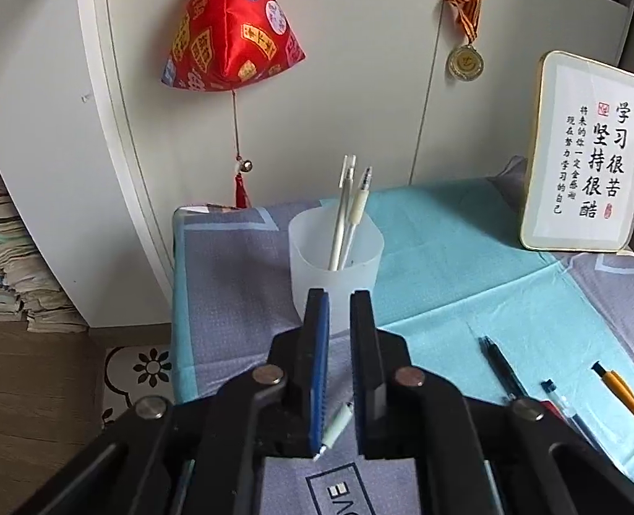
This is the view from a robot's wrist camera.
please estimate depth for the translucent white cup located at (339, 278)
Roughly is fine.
The depth is 28 cm.
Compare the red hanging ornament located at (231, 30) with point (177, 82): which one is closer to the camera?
The red hanging ornament located at (231, 30) is closest.
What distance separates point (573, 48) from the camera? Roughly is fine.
Looks like 57 cm.
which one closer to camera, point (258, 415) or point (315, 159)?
Point (258, 415).
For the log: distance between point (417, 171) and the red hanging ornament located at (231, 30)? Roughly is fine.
roughly 50 cm
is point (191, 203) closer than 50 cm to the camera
No.
